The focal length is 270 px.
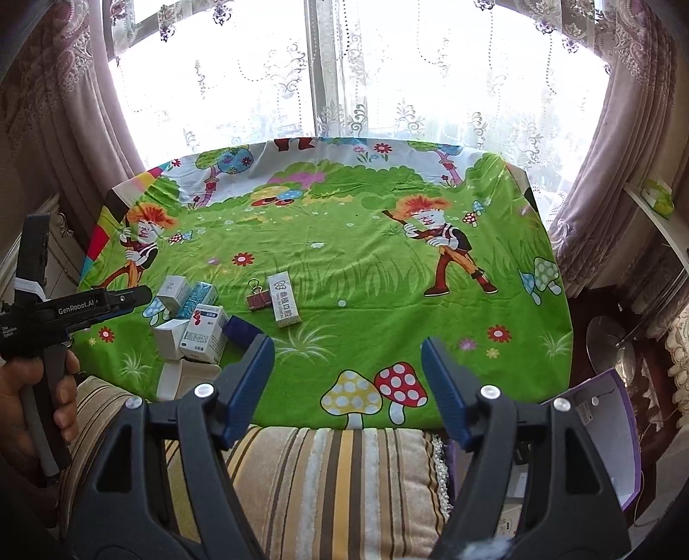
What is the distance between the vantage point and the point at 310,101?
63.5 centimetres

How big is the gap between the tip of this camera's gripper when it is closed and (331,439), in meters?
0.137

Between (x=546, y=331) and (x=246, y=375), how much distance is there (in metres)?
0.377

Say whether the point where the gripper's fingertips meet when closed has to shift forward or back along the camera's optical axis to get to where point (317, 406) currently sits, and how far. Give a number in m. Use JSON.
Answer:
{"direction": "forward", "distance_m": 0.128}

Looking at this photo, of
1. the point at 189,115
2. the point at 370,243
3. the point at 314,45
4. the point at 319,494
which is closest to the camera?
the point at 319,494

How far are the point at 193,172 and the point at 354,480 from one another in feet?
2.437

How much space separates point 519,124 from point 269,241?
2.589 ft

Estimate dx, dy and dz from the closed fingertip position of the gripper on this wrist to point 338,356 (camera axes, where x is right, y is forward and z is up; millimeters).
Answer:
(-13, 169, -68)

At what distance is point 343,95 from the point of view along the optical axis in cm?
59.9

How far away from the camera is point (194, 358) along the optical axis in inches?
10.67

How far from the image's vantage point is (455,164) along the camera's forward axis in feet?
1.913

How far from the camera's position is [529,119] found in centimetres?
58.5

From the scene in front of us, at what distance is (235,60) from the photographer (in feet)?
1.614

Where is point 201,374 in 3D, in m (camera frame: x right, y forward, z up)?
(-0.183, 0.272, -0.132)

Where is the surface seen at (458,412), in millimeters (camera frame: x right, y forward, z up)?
(35, 70, -46)

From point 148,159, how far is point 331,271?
0.764m

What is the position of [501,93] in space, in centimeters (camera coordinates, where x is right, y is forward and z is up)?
(43.9, 54.3, 50.2)

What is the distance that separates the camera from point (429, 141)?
0.653m

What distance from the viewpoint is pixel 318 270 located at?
1.289ft

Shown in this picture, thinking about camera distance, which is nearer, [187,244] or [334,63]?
[187,244]

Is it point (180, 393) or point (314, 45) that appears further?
point (314, 45)

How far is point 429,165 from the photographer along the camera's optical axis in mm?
587

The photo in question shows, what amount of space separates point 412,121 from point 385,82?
0.434ft

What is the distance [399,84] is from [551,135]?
0.531m

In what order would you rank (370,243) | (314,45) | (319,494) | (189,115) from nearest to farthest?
(319,494) < (370,243) < (314,45) < (189,115)

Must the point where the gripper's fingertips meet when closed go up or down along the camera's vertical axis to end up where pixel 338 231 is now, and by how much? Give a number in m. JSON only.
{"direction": "up", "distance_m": 0.098}

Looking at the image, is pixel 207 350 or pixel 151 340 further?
pixel 151 340
